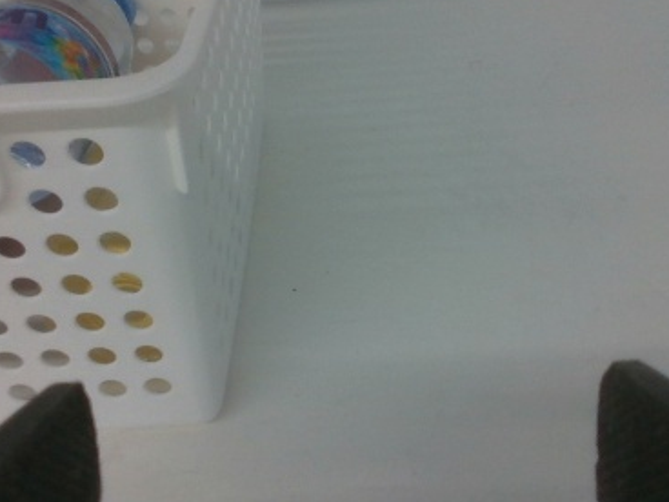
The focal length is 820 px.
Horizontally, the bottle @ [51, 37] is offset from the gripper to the left.
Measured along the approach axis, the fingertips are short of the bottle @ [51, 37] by 23.9 centimetres.
